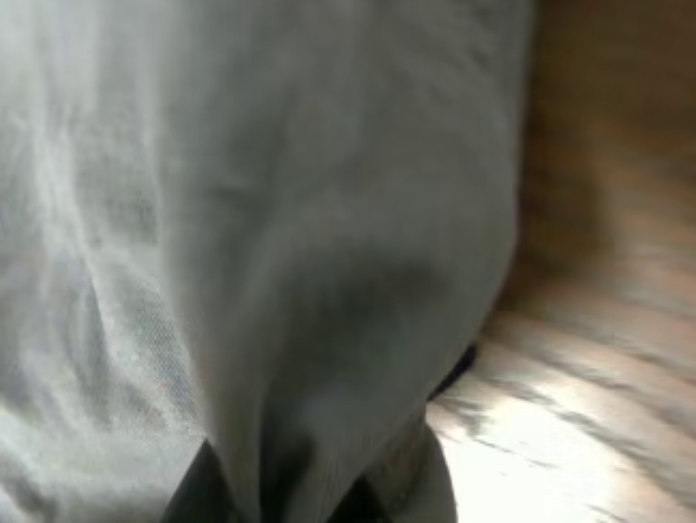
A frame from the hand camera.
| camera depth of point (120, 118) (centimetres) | 18.3 |
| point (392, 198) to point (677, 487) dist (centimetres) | 9.2 |
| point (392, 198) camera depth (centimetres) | 16.3 |
